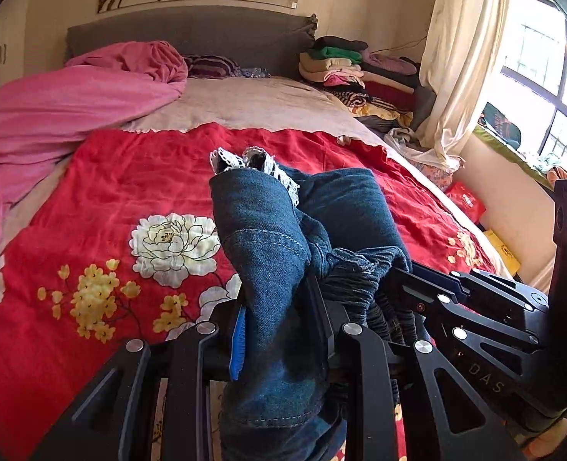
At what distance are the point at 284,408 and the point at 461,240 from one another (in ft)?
1.45

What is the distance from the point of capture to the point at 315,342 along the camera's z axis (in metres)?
0.08

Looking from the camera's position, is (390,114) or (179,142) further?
(390,114)

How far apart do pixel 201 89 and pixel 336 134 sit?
738 millimetres

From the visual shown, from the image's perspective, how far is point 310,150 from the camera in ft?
1.69

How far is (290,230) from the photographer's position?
11.7 cm

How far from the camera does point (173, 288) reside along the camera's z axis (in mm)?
216

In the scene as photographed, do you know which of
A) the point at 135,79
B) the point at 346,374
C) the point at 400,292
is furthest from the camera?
the point at 135,79

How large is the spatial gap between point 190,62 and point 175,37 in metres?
0.35

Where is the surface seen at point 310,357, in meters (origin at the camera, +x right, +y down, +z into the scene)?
(0.012, 0.053, 0.088)

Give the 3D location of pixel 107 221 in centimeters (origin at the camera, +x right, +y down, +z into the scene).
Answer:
(-22.7, -1.1, 24.4)

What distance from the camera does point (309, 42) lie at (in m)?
1.50

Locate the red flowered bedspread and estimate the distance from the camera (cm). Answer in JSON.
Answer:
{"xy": [125, 197], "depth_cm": 30.7}

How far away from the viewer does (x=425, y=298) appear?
10.4cm

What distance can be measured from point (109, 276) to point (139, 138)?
0.36m

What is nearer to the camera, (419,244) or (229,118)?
(419,244)

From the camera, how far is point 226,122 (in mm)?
624

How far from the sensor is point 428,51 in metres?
1.23

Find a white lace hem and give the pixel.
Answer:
[278, 170]
